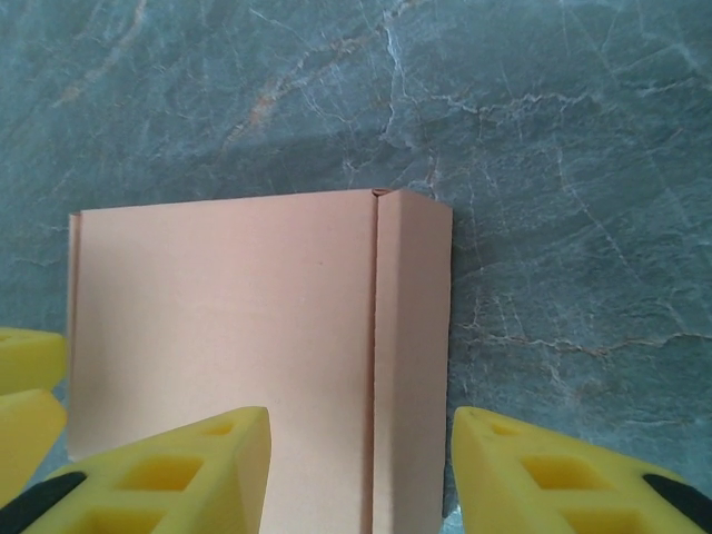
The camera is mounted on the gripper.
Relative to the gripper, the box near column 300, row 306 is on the left.
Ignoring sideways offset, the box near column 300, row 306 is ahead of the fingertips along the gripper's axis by 33 mm.
